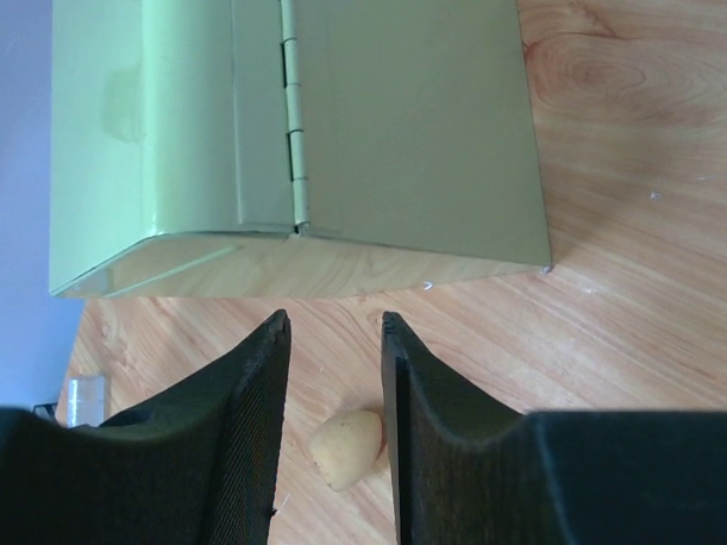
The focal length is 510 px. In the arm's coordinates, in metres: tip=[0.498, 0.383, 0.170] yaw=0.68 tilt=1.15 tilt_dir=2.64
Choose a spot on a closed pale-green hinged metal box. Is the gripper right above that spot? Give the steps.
Closed pale-green hinged metal box: pixel (394, 106)
Where the gripper would land: (532, 325)
Error right in the image ≈ 0.011 m (measured parallel to the ground, though from here the point appears left of the landing spot)
Error up in the image ≈ 0.069 m
Image right, in the arm's axes = (cos(yaw), sin(yaw)) = (cos(0.68), sin(0.68)) = (0.778, 0.629)
Image up, in the arm's axes = (-sin(yaw), cos(yaw)) = (-0.629, 0.778)
Move = error right × image right + error up × image up = 0.011 × (0.778, 0.629) + 0.069 × (-0.629, 0.778) = (-0.035, 0.061) m
Target = tip + move = (0.498, 0.383) + (-0.035, 0.061) = (0.463, 0.444) m
Distance to move = √((-0.035)² + 0.061²) = 0.070 m
Lined up (within 0.02 m)? 0.070 ≥ 0.02, so no
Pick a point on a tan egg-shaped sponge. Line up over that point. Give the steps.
Tan egg-shaped sponge: pixel (346, 449)
Where the gripper would land: (532, 325)
Error right in the image ≈ -0.101 m
Error up in the image ≈ -0.070 m
Image right, in the arm's axes = (cos(yaw), sin(yaw)) = (cos(0.68), sin(0.68)) = (0.778, 0.629)
Image up, in the arm's axes = (-sin(yaw), cos(yaw)) = (-0.629, 0.778)
Move = error right × image right + error up × image up = -0.101 × (0.778, 0.629) + (-0.070) × (-0.629, 0.778) = (-0.035, -0.118) m
Target = tip + move = (0.498, 0.383) + (-0.035, -0.118) = (0.463, 0.265) m
Distance to move = √((-0.035)² + (-0.118)²) = 0.123 m
Already lined up (within 0.02 m)? 0.123 ≥ 0.02, so no
